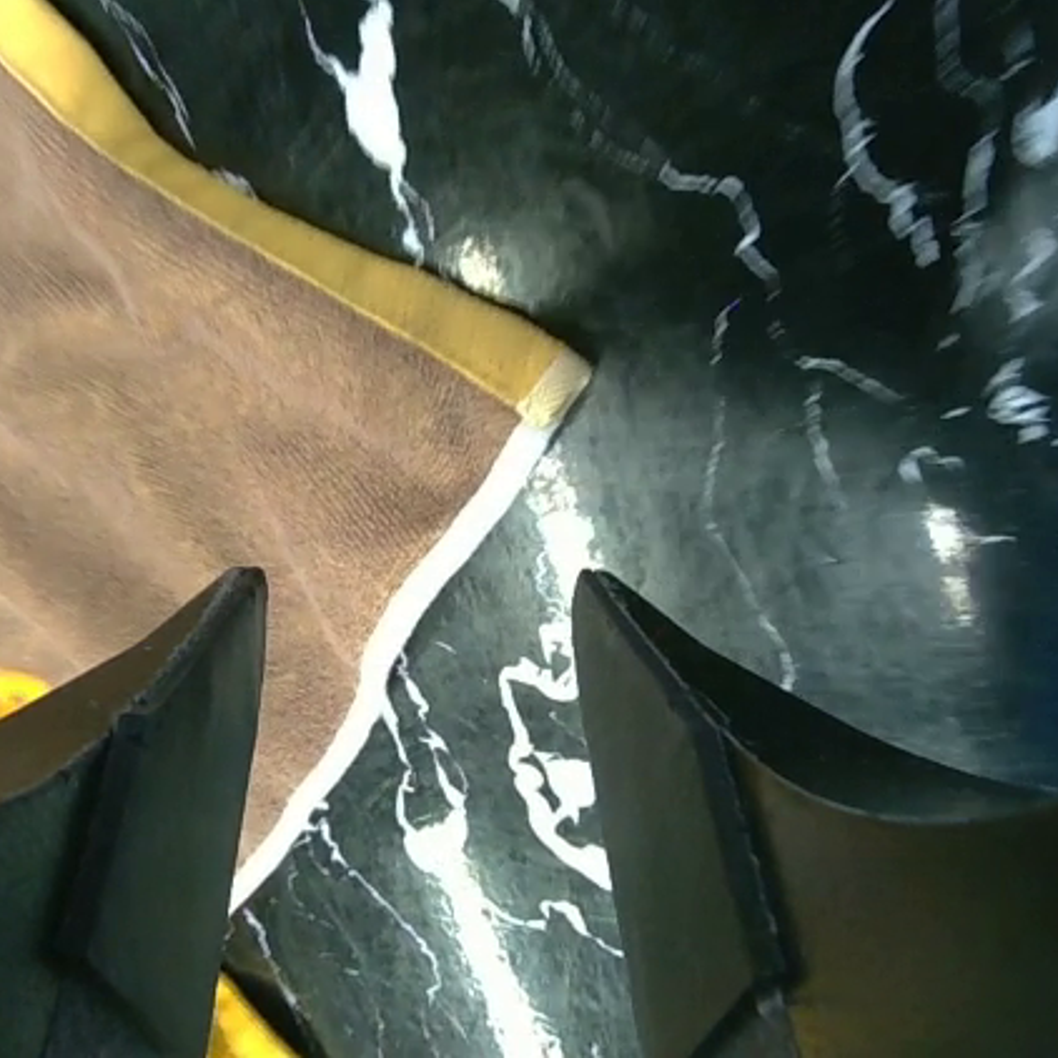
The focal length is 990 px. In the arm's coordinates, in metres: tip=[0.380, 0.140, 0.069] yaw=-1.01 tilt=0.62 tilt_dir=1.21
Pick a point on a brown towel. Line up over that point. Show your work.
Brown towel: pixel (43, 382)
Going straight down, the gripper lands at: (517, 481)
Gap right in the image ≈ -0.125 m
Gap up in the image ≈ 0.004 m
Image right, in the arm's axes = (cos(yaw), sin(yaw)) = (cos(-1.01), sin(-1.01)) = (0.532, -0.847)
Image up, in the arm's axes = (-sin(yaw), cos(yaw)) = (0.847, 0.532)
Move = gap right × image right + gap up × image up = -0.125 × (0.532, -0.847) + 0.004 × (0.847, 0.532) = (-0.063, 0.108) m
New position = tip + move = (0.380, 0.140) + (-0.063, 0.108) = (0.317, 0.248) m
Distance to move = √((-0.063)² + 0.108²) = 0.125 m
Lined up before the move (within 0.02 m)? 0.125 ≥ 0.02, so no
